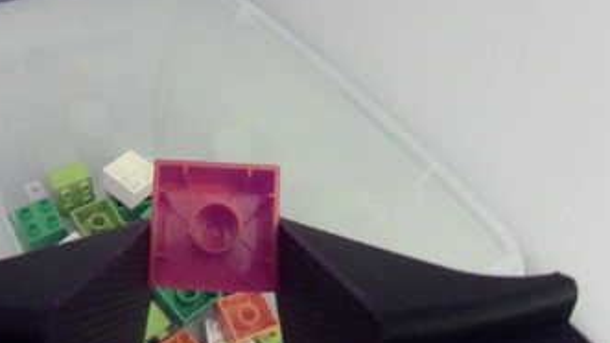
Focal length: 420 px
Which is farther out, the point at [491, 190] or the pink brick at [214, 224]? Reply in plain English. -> In terms of distance to the camera, between the point at [491, 190] and the pink brick at [214, 224] the larger belongs to the point at [491, 190].
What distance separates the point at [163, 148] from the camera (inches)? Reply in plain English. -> The point at [163, 148] has a depth from the camera of 13.0 in.
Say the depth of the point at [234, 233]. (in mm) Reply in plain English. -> The point at [234, 233] is at a depth of 98 mm.
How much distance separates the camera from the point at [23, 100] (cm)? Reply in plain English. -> The point at [23, 100] lies at roughly 22.4 cm from the camera.
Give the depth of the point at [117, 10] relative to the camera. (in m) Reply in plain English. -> Relative to the camera, the point at [117, 10] sits at a depth of 0.234 m.
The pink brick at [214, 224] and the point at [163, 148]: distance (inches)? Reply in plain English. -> The estimated distance from the point at [163, 148] to the pink brick at [214, 224] is 9.9 in.
